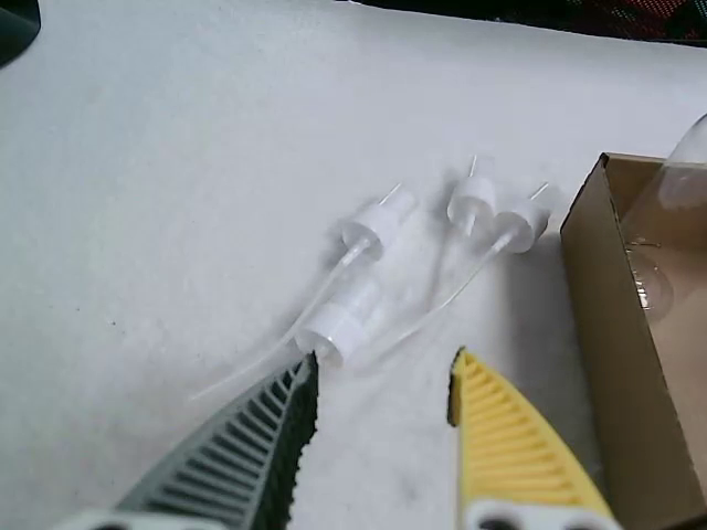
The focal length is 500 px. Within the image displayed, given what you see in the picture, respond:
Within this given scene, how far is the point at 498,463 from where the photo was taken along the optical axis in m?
0.094

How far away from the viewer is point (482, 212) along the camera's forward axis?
25.2 centimetres

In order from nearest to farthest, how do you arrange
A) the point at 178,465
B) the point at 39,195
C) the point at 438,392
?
the point at 178,465
the point at 438,392
the point at 39,195

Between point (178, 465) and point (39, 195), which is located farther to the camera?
point (39, 195)

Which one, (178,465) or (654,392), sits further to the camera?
(654,392)

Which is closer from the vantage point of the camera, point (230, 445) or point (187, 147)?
point (230, 445)

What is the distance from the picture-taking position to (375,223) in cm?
23.4

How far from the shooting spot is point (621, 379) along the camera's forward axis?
0.607 ft

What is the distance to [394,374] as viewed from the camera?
0.680ft

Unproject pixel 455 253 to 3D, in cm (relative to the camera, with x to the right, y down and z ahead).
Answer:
(5.0, -0.7, 25.0)

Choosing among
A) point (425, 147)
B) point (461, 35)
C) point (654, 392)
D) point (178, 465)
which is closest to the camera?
point (178, 465)

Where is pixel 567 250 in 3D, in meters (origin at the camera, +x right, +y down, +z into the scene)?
(0.106, -0.008, 0.249)

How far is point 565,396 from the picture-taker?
207 mm

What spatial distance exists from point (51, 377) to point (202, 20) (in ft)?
0.956

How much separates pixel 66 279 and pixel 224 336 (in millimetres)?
78

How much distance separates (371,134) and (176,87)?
0.425 ft

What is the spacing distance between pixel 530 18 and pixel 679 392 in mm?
465

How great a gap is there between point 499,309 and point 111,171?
0.214 metres

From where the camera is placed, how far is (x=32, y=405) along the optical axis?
0.188 m

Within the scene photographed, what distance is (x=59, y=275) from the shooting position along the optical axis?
0.736 ft

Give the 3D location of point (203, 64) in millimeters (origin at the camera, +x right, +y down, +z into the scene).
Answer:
(-103, -137, 340)

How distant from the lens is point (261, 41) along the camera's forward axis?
367 millimetres

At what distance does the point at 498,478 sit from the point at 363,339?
12.2 cm
